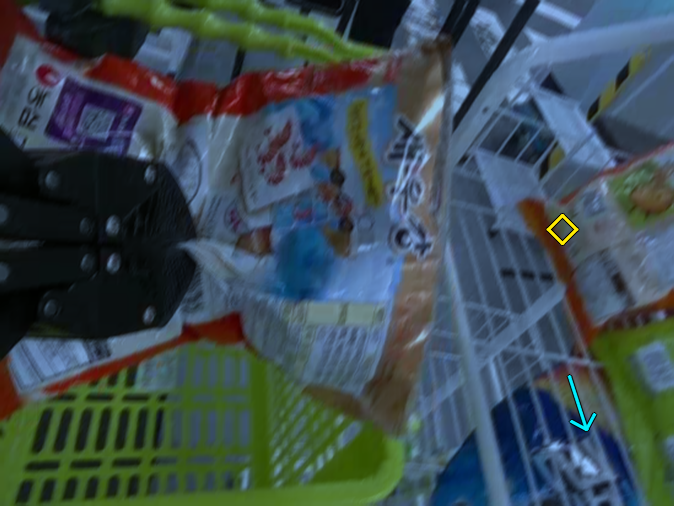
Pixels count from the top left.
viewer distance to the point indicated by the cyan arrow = 38.1 cm
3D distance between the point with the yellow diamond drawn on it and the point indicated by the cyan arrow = 18.2 cm
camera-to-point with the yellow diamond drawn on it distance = 45.4 cm
